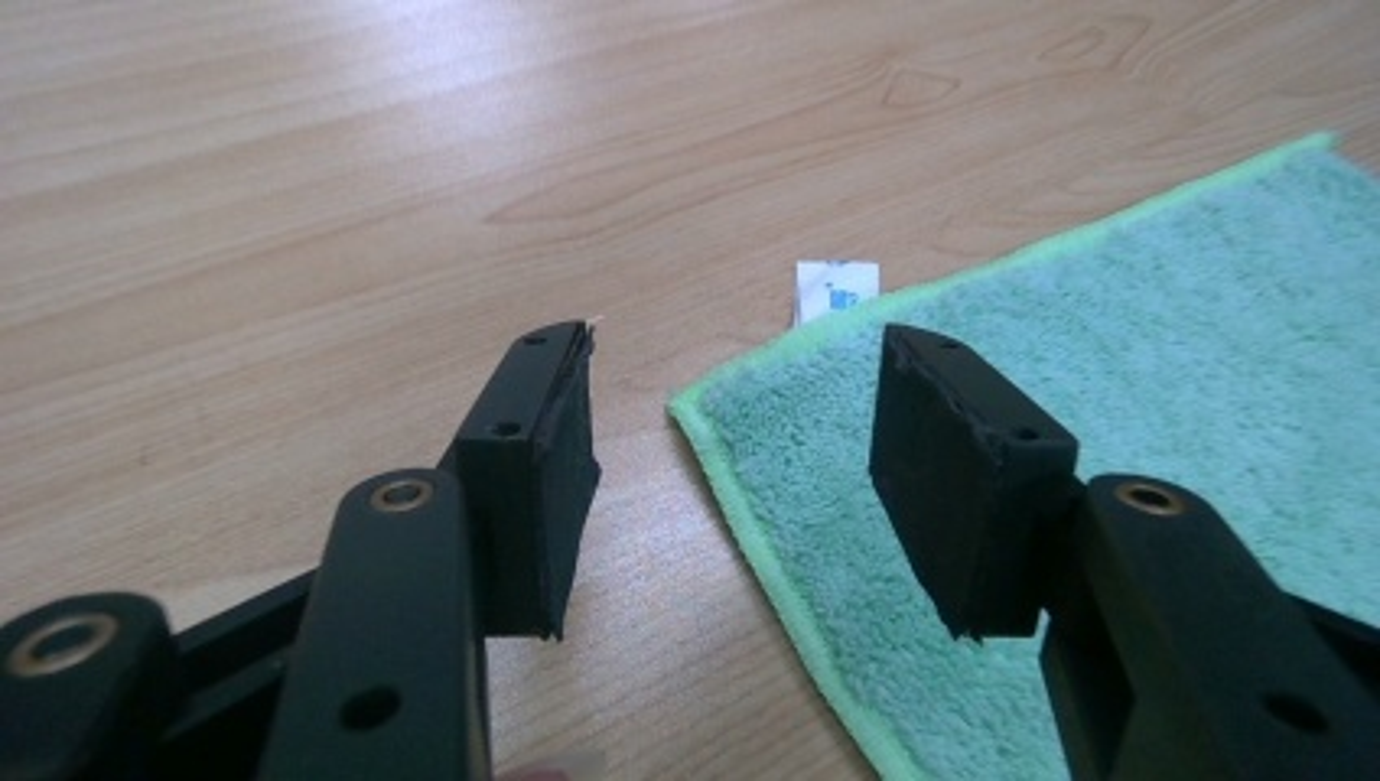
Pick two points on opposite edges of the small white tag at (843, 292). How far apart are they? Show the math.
Actual span ≈ 2.0 cm
Endpoints: (799, 292), (877, 292)
Span in the image = 877 - 799 = 78 px
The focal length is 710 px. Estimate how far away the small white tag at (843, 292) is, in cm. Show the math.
Distance from the camera = focal length * actual span / span in the image = 710 * 2.0 / 78 = 18.2 cm
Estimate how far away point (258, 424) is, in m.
0.139
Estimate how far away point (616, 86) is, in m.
0.200
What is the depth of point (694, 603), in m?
0.134
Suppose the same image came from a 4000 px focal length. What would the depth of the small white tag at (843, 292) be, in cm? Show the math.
Distance from the camera = focal length * actual span / span in the image = 4000 * 2.0 / 78 = 102.6 cm
